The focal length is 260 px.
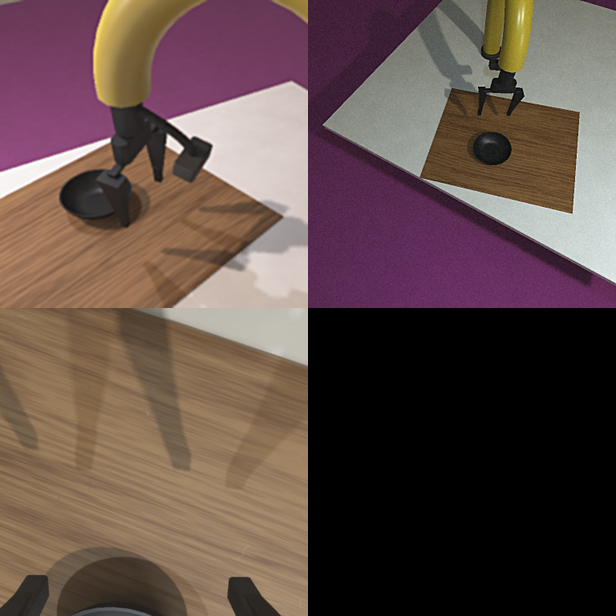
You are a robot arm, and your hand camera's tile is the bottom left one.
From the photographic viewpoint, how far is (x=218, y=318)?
0.169 meters

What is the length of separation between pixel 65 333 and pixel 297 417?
16.5 cm

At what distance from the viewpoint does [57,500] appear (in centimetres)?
20.5

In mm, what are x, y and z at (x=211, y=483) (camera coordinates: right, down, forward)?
(42, 16, 193)

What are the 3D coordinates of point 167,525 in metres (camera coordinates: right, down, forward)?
(0.010, 0.049, 0.203)

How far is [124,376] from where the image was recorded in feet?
0.587

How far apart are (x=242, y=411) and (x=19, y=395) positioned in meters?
0.159

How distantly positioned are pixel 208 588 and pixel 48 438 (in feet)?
0.568

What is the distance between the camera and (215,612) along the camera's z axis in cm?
21.9

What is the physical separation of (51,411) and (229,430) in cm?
12.8

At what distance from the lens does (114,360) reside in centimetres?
17.7

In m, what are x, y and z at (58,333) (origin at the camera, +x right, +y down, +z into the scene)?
(-0.066, -0.088, 0.175)

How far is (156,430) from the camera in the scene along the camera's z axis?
0.611 ft

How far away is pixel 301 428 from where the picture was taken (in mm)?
179

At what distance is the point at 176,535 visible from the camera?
8.06 inches

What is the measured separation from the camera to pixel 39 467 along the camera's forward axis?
200 millimetres

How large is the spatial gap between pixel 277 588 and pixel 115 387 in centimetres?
19.5
